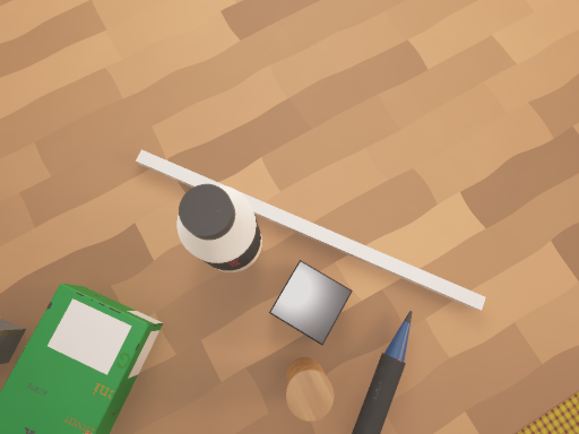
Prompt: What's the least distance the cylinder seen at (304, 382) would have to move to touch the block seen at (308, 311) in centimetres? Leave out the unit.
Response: 1.3

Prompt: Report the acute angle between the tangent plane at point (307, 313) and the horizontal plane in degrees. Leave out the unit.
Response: 0

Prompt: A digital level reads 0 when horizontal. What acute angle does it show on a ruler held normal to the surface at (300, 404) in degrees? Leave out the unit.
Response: 90

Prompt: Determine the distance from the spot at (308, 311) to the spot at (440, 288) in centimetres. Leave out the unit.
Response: 10.9

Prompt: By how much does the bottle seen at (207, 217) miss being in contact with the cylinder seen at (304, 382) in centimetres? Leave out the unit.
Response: 7.9

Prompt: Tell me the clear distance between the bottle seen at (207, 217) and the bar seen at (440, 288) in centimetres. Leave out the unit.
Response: 0.4

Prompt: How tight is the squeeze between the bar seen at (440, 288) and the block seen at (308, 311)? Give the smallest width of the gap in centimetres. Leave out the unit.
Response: 2.4

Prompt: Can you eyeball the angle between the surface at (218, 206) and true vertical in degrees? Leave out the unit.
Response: 90

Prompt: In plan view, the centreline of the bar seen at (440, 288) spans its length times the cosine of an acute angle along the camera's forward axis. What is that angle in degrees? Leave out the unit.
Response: 66

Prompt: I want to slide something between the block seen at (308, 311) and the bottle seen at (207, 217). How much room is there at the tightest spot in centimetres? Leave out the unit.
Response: 3.2

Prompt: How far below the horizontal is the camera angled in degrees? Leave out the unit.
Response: 77

